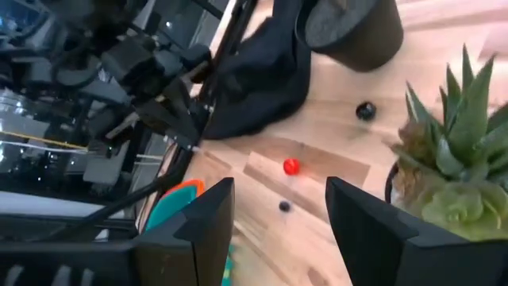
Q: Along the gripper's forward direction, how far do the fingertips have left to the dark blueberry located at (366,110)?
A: Approx. 21.6 cm.
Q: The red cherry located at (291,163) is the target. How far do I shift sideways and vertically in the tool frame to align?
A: Right by 3.7 cm, down by 10.5 cm.
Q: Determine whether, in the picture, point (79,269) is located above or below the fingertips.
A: Below.
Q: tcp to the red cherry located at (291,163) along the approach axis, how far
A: Approx. 25.0 cm.
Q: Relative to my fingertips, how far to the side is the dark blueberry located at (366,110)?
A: Right by 12.1 cm.
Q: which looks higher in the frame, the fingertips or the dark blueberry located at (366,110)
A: The dark blueberry located at (366,110).
